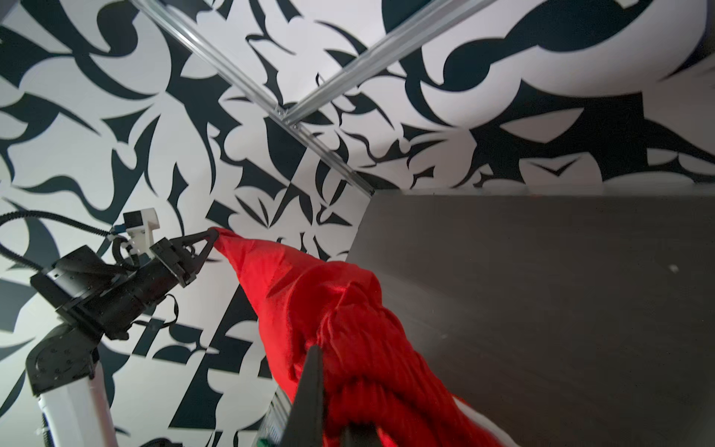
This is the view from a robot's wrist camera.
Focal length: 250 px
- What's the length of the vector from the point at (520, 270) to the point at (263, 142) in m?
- 0.730 m
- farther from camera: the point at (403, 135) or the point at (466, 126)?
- The point at (403, 135)
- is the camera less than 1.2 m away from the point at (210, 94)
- Yes
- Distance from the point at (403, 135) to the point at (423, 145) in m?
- 0.054 m
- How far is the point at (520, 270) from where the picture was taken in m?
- 0.489 m
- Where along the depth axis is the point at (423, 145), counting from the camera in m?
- 0.608 m
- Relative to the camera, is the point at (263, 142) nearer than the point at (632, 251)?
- No
